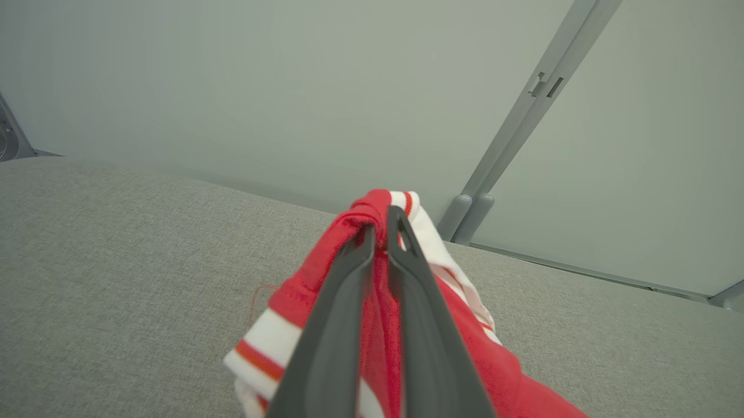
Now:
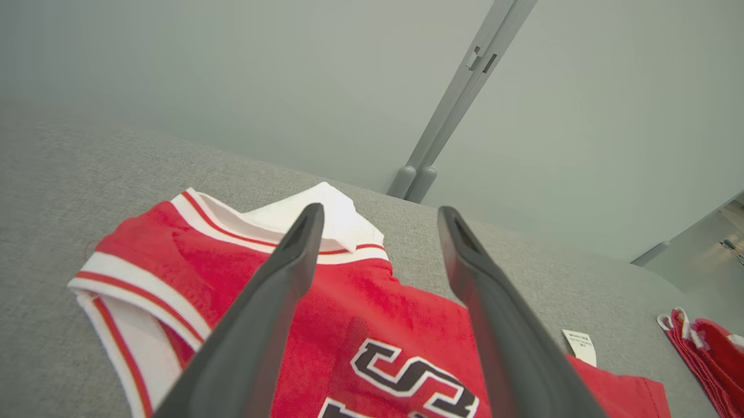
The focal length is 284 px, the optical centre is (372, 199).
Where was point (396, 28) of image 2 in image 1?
[452, 62]
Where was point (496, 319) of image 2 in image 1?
on the gripper
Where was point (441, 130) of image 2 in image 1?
[500, 156]
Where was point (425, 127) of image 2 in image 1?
[483, 155]
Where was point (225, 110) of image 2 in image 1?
[286, 150]
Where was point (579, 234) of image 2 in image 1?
[662, 258]
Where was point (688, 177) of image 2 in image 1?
out of view
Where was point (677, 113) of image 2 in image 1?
out of view
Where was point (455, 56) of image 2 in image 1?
[516, 83]
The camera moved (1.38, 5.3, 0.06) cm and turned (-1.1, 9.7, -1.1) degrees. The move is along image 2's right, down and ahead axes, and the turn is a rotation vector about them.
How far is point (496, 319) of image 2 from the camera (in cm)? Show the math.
In image 1: it moves with the camera, so can't triangulate
Depth ~ 6.7 cm
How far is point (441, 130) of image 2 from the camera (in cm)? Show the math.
In image 1: (500, 156)
Lens distortion: small
With the camera's turn undone = (500, 156) rotated by (1.1, -9.7, 1.1) degrees = (447, 155)
Parallax in y = 155 - 130 = 25 px
Pixels from centre = 155 - 199 = -44 px
Depth = (focal length * move down - pixels from centre * move ahead) / parallax = (284 * 5.3 - (-44) * 0.06) / 25 = (1505.2 - (-2.64)) / 25 = 1507.84 / 25 = 60.3 cm
